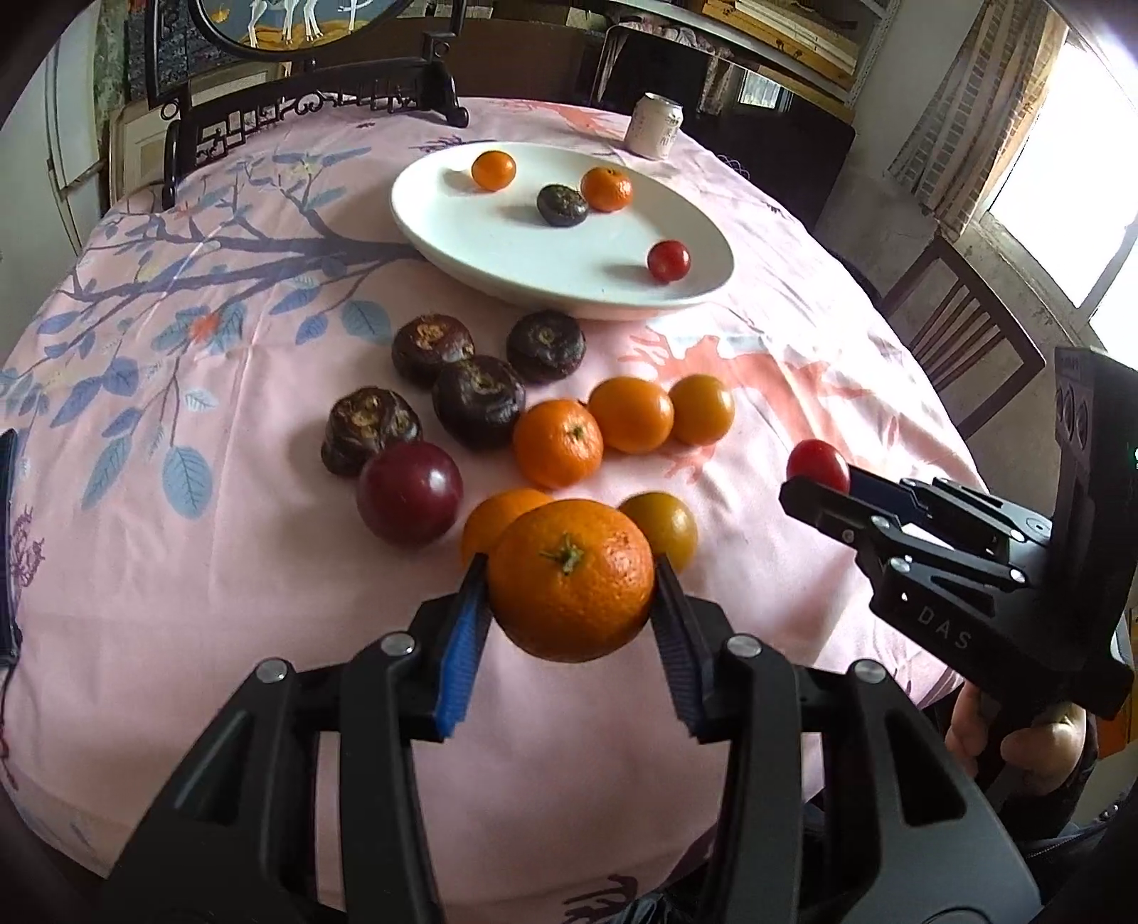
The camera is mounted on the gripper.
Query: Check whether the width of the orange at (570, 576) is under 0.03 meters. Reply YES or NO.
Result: NO
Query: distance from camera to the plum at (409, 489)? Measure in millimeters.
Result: About 139 millimeters
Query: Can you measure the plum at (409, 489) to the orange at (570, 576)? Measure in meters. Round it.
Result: About 0.07 meters
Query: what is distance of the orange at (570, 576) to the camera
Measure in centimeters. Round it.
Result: About 9 centimeters
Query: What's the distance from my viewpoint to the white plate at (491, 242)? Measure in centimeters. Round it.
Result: About 27 centimeters
